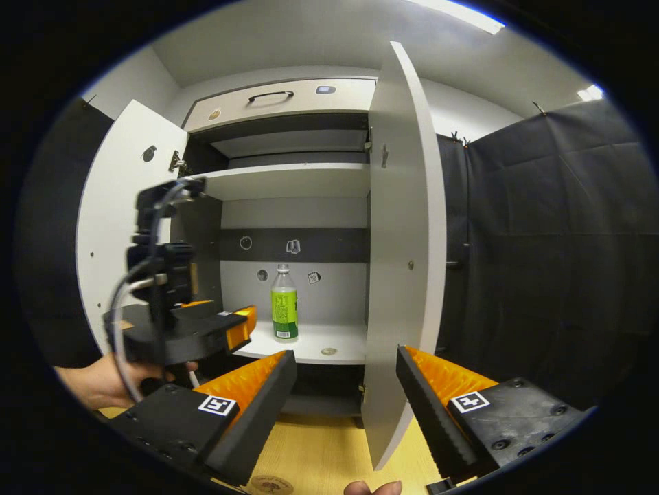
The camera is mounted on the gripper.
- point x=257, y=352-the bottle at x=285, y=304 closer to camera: point x=257, y=352
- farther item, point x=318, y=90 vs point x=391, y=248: point x=318, y=90
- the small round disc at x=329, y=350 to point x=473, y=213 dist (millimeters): 1001
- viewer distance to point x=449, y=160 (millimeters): 980
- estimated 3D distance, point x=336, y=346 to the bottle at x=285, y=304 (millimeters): 175
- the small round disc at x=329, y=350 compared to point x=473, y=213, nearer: small round disc at x=329, y=350
